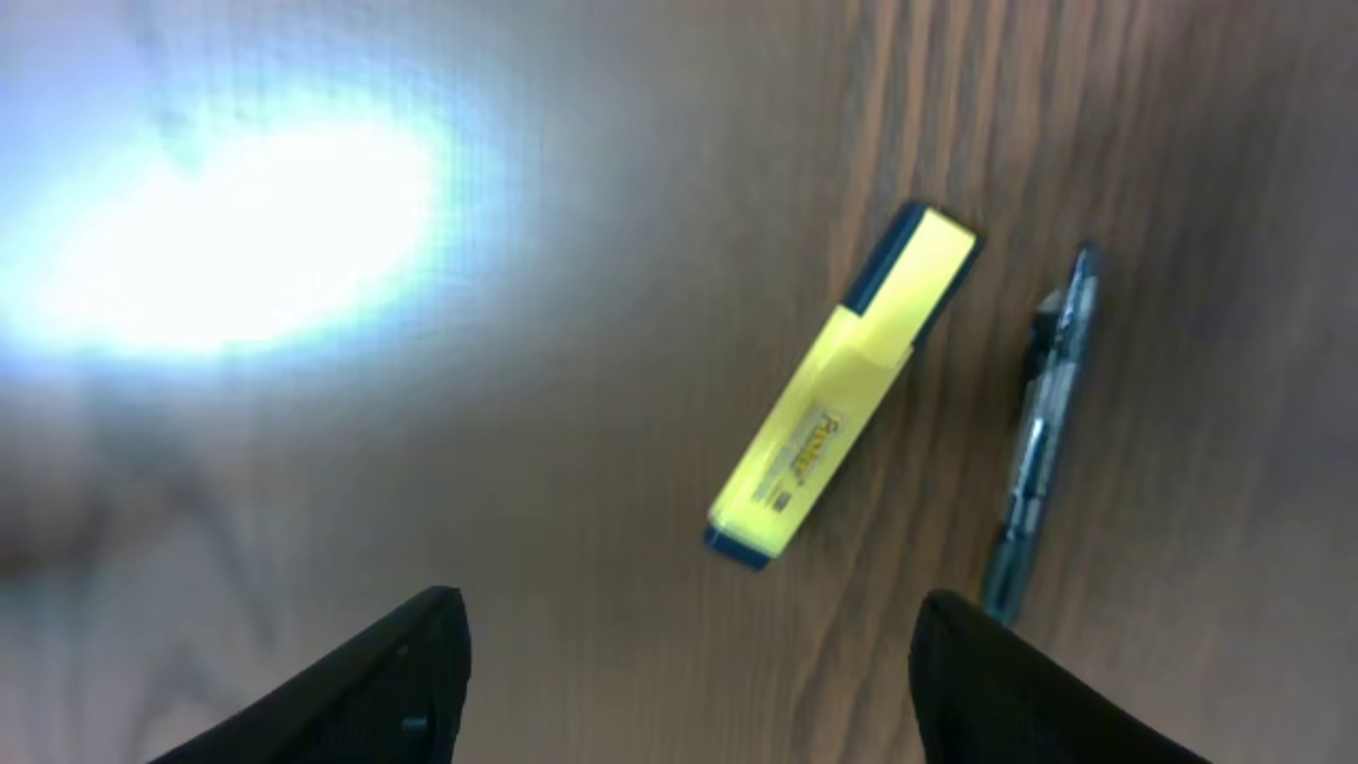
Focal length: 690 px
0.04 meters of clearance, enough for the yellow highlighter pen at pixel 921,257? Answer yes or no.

Yes

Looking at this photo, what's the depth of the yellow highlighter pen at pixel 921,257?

Approx. 18.5 centimeters

